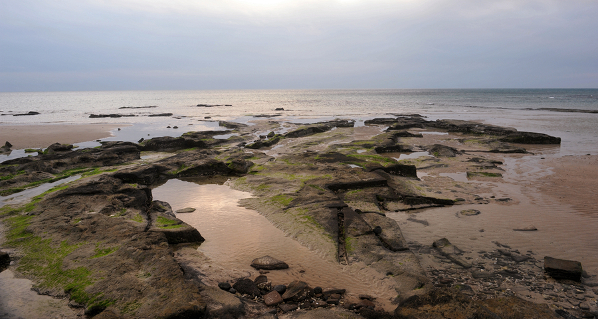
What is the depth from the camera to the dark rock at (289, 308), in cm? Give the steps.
Edges: (279, 308), (298, 306)
True size across the line of sight ≈ 26.1 cm
Size in the image = √((298 − 279)² + (308 − 306)²) = 19 px
Focal length ≈ 300 px
Distance from the camera = focal length × true size ÷ size in the image = 300 × 26.1 ÷ 19 = 412.1 cm
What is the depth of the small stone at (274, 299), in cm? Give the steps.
Edges: (265, 303), (280, 294)
True size across the line of sight ≈ 25.9 cm
Size in the image = √((280 − 265)² + (303 − 294)²) = 17 px
Distance from the camera = focal length × true size ÷ size in the image = 300 × 25.9 ÷ 17 = 457.1 cm
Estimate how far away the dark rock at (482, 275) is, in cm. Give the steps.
Edges: (471, 274), (492, 274)
True size across the line of sight ≈ 35.2 cm
Size in the image = 492 − 471 = 21 px
Distance from the camera = focal length × true size ÷ size in the image = 300 × 35.2 ÷ 21 = 502.9 cm
